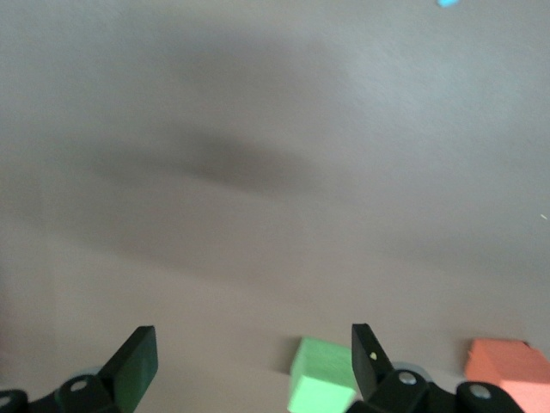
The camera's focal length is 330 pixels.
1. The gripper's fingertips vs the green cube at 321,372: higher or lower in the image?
Higher
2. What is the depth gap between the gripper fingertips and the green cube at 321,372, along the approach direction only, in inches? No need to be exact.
7 in
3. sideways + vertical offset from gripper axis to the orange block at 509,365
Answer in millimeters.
Right 258 mm / down 128 mm
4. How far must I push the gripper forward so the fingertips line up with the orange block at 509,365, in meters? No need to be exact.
0.17 m
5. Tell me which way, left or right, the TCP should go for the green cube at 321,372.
Right
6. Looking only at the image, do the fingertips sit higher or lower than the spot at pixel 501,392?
Higher
